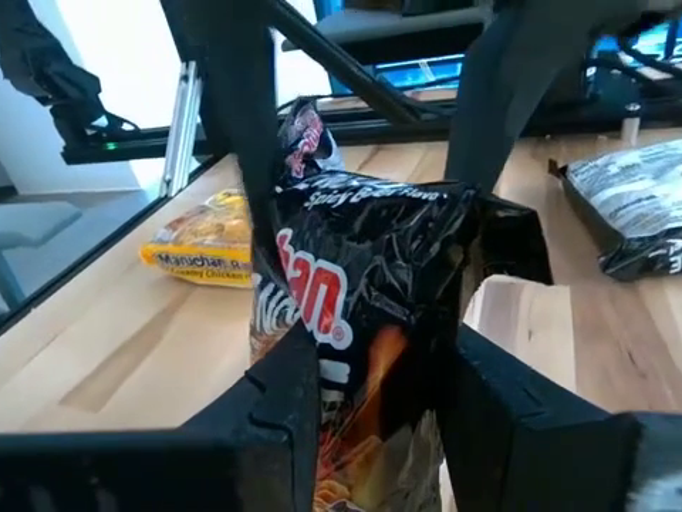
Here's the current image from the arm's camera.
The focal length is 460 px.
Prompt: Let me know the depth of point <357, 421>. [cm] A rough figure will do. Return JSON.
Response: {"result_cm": 9}

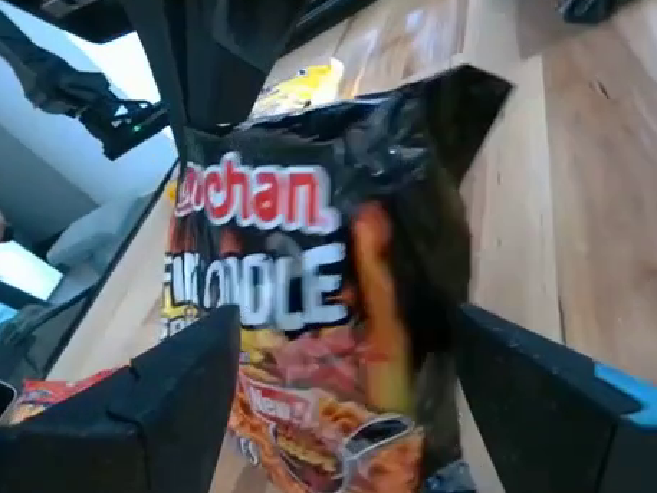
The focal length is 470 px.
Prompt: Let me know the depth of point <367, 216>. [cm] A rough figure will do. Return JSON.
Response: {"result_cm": 10}

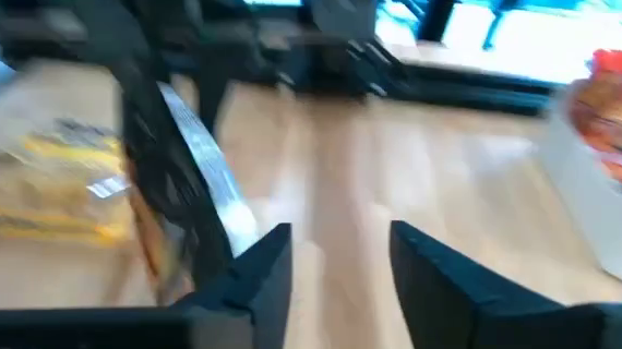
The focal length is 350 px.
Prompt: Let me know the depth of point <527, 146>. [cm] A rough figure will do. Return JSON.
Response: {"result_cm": 40}

